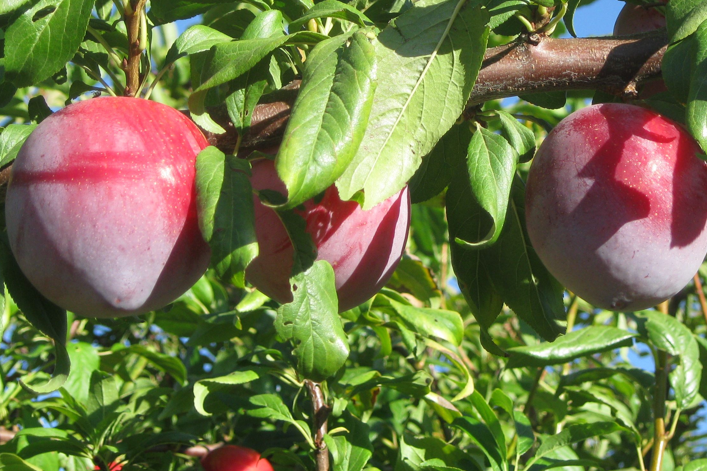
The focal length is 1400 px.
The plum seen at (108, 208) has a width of 6 cm.
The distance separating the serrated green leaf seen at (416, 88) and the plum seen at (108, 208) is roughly 9 cm.
